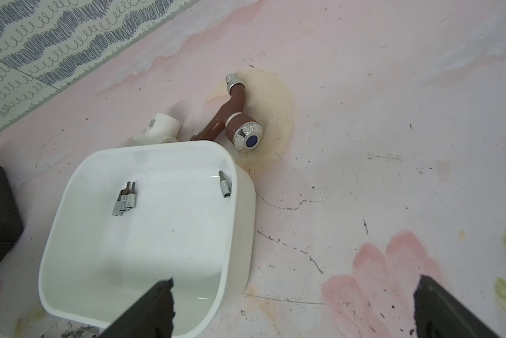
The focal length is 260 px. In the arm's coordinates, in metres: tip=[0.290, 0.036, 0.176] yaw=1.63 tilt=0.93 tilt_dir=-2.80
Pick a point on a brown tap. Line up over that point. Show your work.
Brown tap: at (237, 112)
Going straight down, the gripper lands at: (353, 277)
Offset right in the picture ≈ -0.122 m
Offset up in the picture ≈ 0.171 m
Picture right, in the arm's axes = (cos(yaw), sin(yaw)) = (cos(1.63), sin(1.63)) = (-0.059, 0.998)
Picture up, in the arm's axes = (-sin(yaw), cos(yaw)) = (-0.998, -0.059)
Move = offset right × picture right + offset up × picture up = -0.122 × (-0.059, 0.998) + 0.171 × (-0.998, -0.059) = (-0.163, -0.132) m
New position = tip + move = (0.290, 0.036) + (-0.163, -0.132) = (0.127, -0.096) m
Distance to move = √((-0.163)² + (-0.132)²) = 0.210 m
Lined up already (within 0.02 m)? 0.210 ≥ 0.02, so no
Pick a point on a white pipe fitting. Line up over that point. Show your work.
White pipe fitting: at (162, 128)
Going straight down, the gripper lands at: (353, 277)
Offset right in the picture ≈ -0.228 m
Offset up in the picture ≈ 0.162 m
Picture right, in the arm's axes = (cos(yaw), sin(yaw)) = (cos(1.63), sin(1.63)) = (-0.059, 0.998)
Picture up, in the arm's axes = (-sin(yaw), cos(yaw)) = (-0.998, -0.059)
Move = offset right × picture right + offset up × picture up = -0.228 × (-0.059, 0.998) + 0.162 × (-0.998, -0.059) = (-0.148, -0.237) m
New position = tip + move = (0.290, 0.036) + (-0.148, -0.237) = (0.142, -0.201) m
Distance to move = √((-0.148)² + (-0.237)²) = 0.279 m
Lined up already (within 0.02 m)? 0.279 ≥ 0.02, so no
